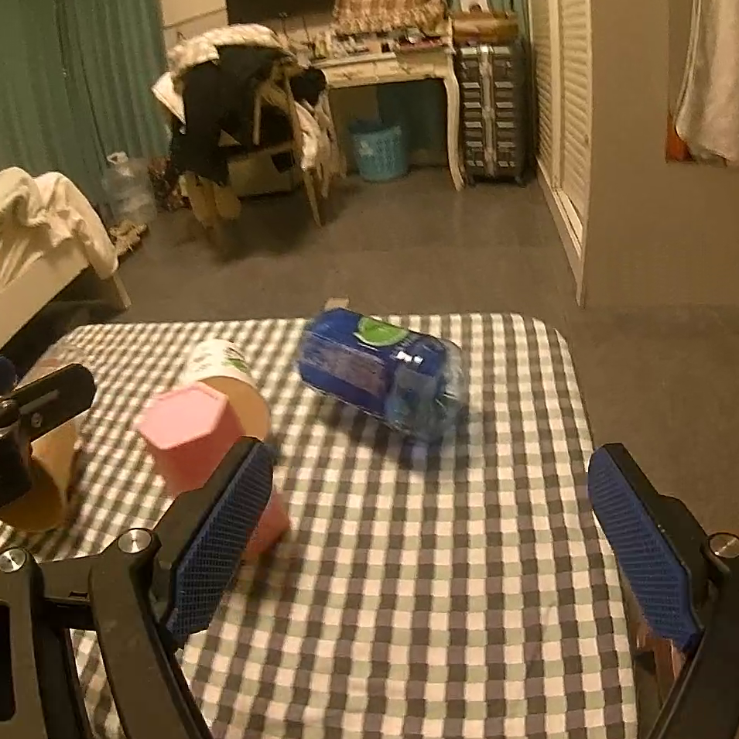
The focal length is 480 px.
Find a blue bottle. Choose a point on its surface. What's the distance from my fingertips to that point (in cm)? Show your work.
Where the fingertips would meet: pixel (435, 447), depth: about 12.9 cm
Blue bottle: pixel (408, 378), depth: about 28.8 cm
Forward = object depth - fingertip depth = 28.8 - 12.9 = 15.9 cm
Right of the fingertips: about -1.6 cm
Down from the fingertips: about 0.2 cm
Distance = sqrt(forward^2 + right^2 + down^2) = sqrt(15.9^2 + (-1.6)^2 + 0.2^2) = 16.0 cm
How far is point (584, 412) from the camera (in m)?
0.329
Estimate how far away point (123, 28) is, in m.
2.357
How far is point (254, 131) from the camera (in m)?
1.475
